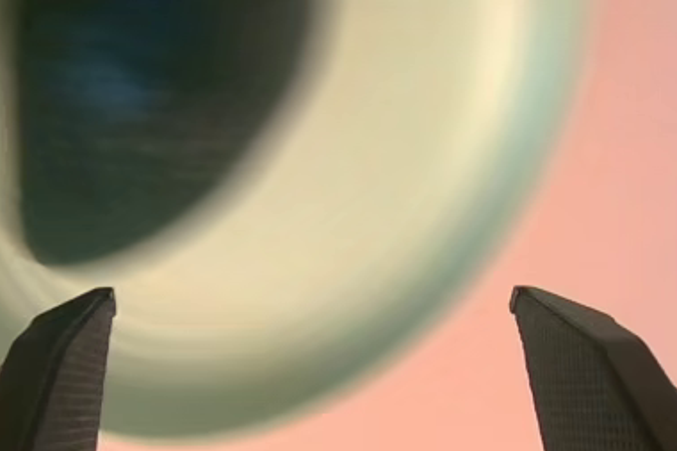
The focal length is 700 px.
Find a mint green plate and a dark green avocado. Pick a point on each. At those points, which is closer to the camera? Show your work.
Mint green plate: pixel (460, 111), depth: about 22.9 cm
Dark green avocado: pixel (157, 40), depth: about 16.8 cm
Compare the depths: 16.8 < 22.9
Answer: dark green avocado
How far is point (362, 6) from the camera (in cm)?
18.9
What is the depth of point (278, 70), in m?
0.19
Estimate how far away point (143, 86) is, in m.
0.17
